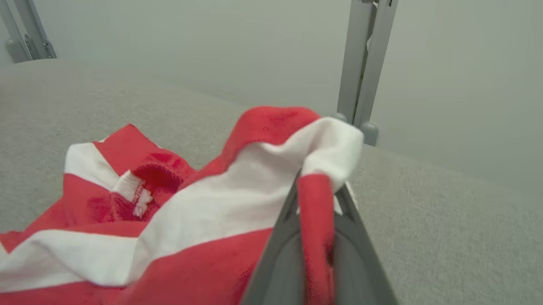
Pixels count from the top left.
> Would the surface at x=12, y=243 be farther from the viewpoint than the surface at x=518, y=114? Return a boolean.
False
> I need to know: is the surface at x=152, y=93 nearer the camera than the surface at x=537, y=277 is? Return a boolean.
False
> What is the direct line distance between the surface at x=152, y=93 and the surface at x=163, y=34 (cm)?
Roughly 41.9 centimeters in a straight line.
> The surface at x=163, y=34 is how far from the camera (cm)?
Around 77.2 centimeters.
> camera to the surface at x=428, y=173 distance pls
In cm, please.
29.9 centimeters or so.
